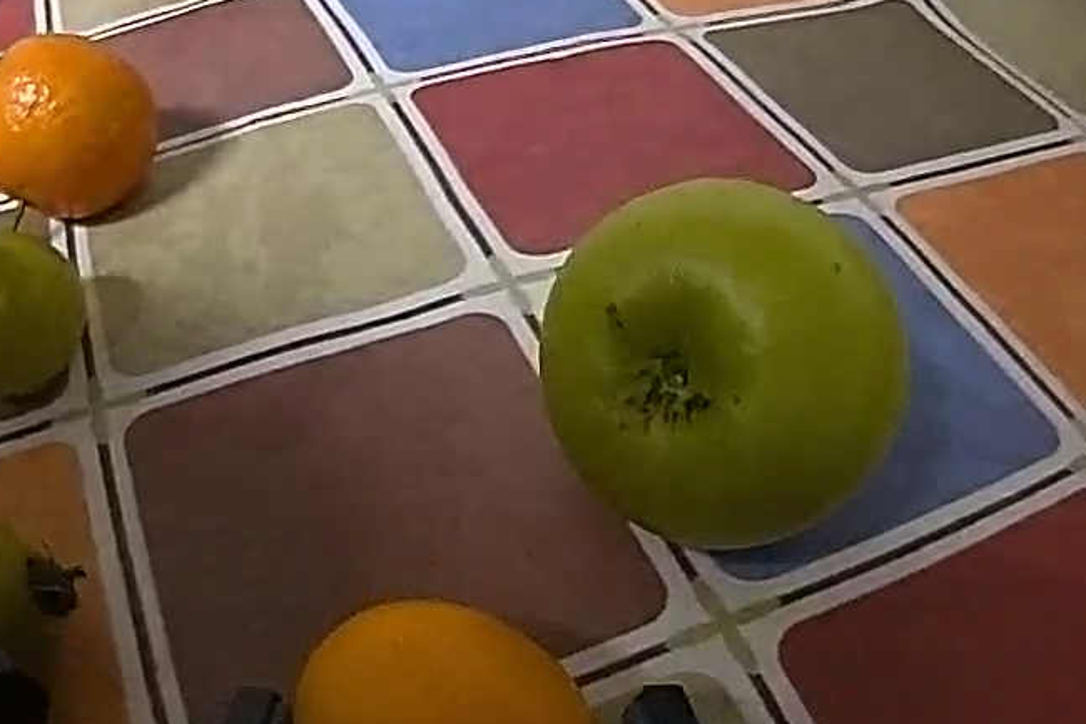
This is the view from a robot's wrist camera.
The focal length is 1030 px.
What sign is the green apple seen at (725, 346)'s horizontal offset from centre if leftward counts as positive, positive or negative?
negative
Which side edge of the image, left or right, would the green apple reach first if pushed sideways along the shortest route out?
right
